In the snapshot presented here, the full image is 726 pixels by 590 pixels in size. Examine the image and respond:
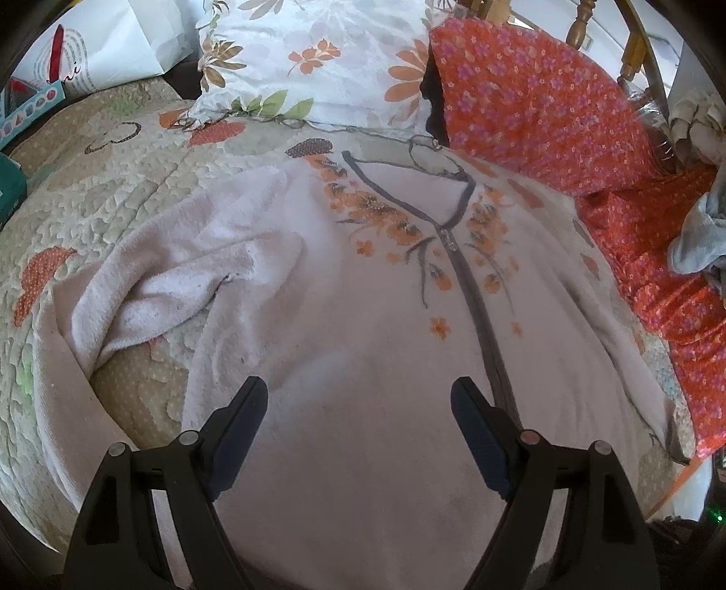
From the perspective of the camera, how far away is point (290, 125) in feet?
1.18

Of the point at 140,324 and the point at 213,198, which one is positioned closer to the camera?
the point at 140,324

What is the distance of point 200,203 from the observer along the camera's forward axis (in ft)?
0.71

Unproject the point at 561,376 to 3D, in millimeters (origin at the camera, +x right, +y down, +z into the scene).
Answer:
(188, 67, 204)

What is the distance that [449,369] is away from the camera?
0.18m

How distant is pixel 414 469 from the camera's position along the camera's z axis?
0.450ft

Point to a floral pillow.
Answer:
[317, 59]

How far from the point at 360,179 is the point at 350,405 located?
25.4 centimetres

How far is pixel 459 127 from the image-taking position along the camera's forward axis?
1.587 ft

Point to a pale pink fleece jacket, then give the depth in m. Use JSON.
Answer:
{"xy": [372, 290], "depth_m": 0.213}

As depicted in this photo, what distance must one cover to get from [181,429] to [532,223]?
0.44 m

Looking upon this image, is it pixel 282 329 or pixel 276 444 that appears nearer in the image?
pixel 276 444

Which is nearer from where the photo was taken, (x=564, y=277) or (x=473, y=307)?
(x=473, y=307)

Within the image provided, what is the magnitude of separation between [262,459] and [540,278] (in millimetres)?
331

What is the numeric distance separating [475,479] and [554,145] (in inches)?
27.60

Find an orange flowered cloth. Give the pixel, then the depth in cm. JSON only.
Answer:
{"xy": [558, 118], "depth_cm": 40.5}

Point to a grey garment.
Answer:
[699,240]

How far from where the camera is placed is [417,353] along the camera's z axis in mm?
185

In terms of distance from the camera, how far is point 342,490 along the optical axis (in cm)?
12.2

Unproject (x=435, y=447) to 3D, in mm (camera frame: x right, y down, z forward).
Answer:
(46, 86, 147)

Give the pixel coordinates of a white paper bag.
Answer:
[108,46]

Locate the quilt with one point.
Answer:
[91,191]

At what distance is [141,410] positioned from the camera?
0.12 metres
